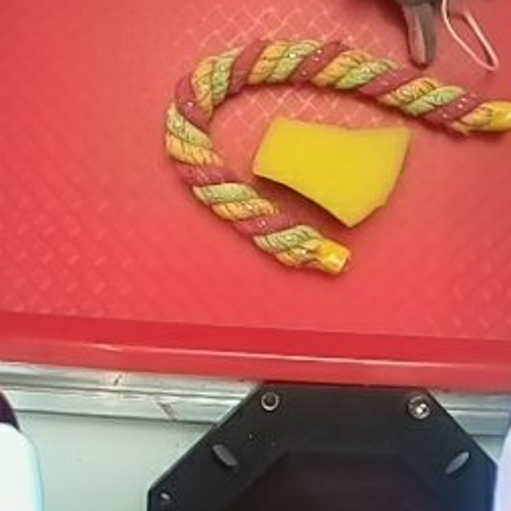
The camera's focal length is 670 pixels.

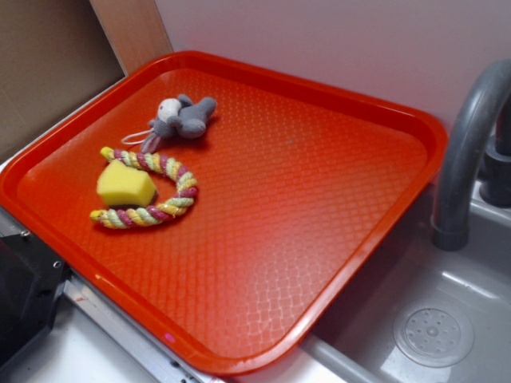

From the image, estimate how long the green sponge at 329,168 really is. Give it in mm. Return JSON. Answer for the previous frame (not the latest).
{"estimate_mm": 60}

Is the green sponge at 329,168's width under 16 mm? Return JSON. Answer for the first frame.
{"estimate": false}

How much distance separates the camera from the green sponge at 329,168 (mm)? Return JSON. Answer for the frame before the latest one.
{"estimate_mm": 282}

